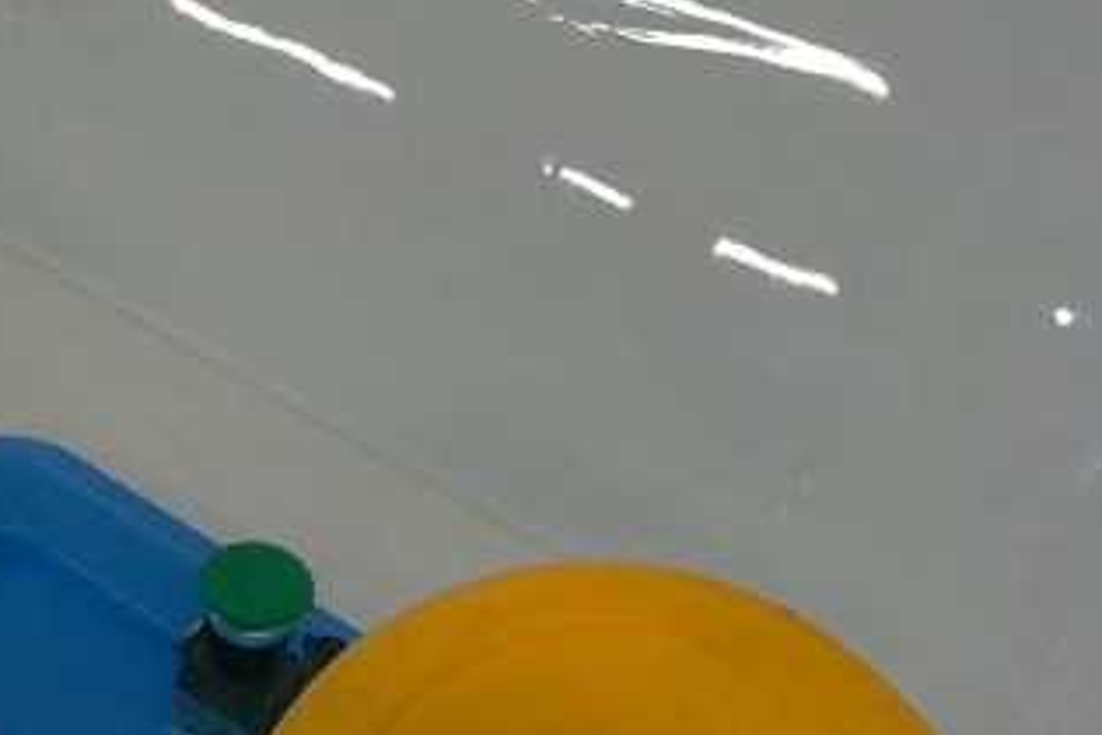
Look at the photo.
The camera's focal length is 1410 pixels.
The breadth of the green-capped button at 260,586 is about 35 mm.
